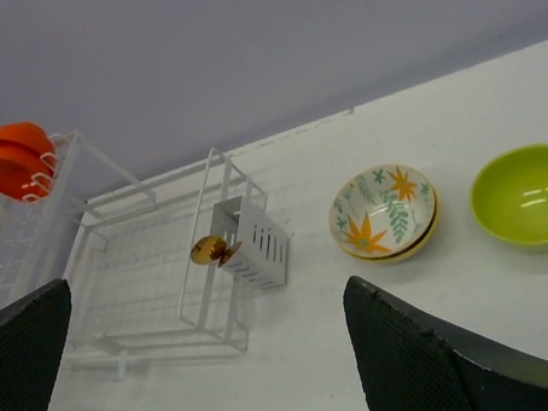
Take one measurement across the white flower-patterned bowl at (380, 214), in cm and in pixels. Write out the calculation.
Real span ≈ 12.0 cm
Opposite edges: (338, 242), (427, 180)
Apparent span = √((427 − 338)² + (242 − 180)²) = 108 px
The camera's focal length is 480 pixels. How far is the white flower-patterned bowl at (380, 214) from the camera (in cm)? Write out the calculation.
Distance from the camera = focal length × real span / apparent span = 480 × 12.0 / 108 = 53.3 cm
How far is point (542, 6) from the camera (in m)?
0.579
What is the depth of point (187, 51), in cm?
72.0
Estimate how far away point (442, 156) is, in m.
0.599
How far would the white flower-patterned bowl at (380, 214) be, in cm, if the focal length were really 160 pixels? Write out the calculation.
Distance from the camera = focal length × real span / apparent span = 160 × 12.0 / 108 = 17.8 cm
